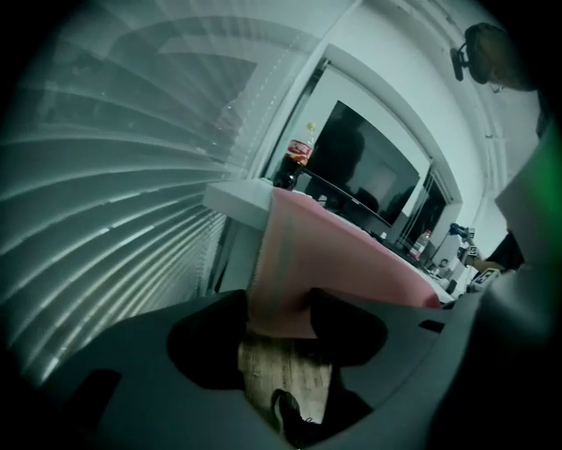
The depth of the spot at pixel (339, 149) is 49 cm.
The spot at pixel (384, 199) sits 56 cm from the camera.
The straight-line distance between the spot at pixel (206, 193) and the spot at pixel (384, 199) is 75 cm.
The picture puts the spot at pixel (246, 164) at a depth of 41 cm.
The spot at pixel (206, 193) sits 12 cm from the camera.
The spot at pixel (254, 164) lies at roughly 45 cm from the camera.
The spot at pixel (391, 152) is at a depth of 46 cm.
